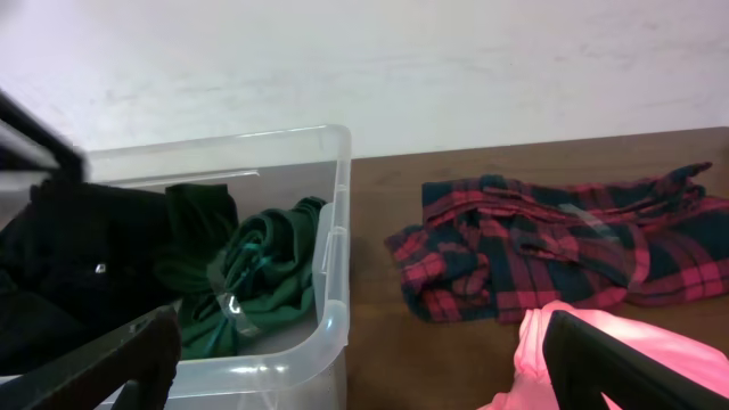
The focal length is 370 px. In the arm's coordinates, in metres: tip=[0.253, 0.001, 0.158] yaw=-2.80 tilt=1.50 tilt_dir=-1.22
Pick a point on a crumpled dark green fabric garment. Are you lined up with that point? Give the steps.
Crumpled dark green fabric garment: at (268, 273)
Where the gripper would land if it went straight down: below the image
Error right in the image ≈ -0.083 m
Error up in the image ≈ 0.143 m
Image right, in the arm's axes = (cos(yaw), sin(yaw)) = (cos(-2.80), sin(-2.80)) = (-0.942, -0.335)
Image up, in the arm's axes = (-sin(yaw), cos(yaw)) = (0.335, -0.942)
Move = error right × image right + error up × image up = -0.083 × (-0.942, -0.335) + 0.143 × (0.335, -0.942) = (0.126, -0.107) m
Goal = tip + move = (0.253, 0.001) + (0.126, -0.107) = (0.379, -0.106) m
Length of the move = √(0.126² + (-0.107)²) = 0.165 m
Lined up (within 0.02 m)? 0.165 ≥ 0.02, so no
